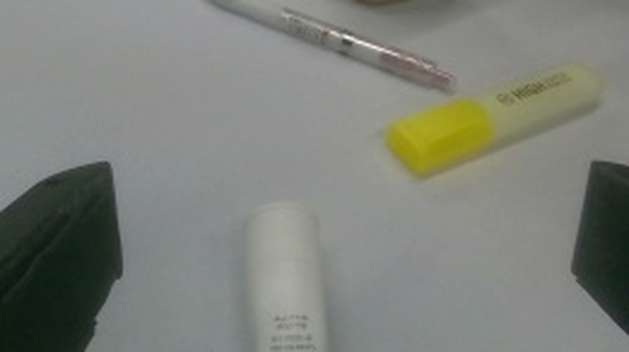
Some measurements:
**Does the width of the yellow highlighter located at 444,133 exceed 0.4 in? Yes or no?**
Yes.

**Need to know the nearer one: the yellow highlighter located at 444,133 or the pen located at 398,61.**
yellow highlighter

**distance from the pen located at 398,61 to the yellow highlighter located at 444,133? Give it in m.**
0.059

